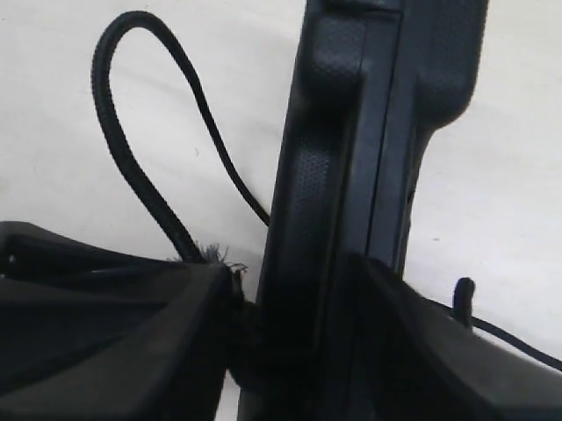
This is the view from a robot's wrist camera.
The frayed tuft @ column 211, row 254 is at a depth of 14.1 in.
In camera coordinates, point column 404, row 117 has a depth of 5.0 in.
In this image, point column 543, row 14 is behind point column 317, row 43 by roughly 8.8 in.
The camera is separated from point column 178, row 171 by 14.5 in.
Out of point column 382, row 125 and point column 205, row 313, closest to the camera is point column 205, row 313.
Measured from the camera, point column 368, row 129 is 5.1 in away.
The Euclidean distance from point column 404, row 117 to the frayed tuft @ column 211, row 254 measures 10.1 in.
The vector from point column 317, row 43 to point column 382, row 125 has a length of 1.3 in.
